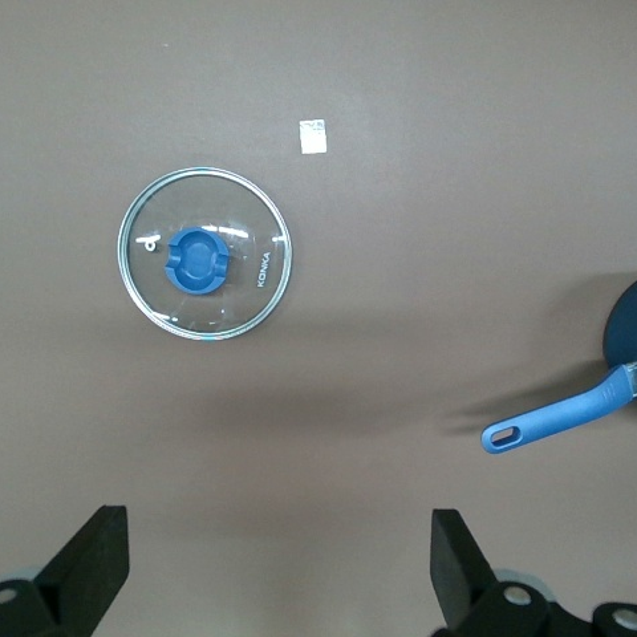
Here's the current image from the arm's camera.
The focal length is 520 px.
(1) Which direction, left or right, would a camera pan that heads toward the lid?
Solution: left
(2) Would moving the small white tag at (x=313, y=134) leftward in the camera view bring it horizontally closer to the lid?
Solution: yes
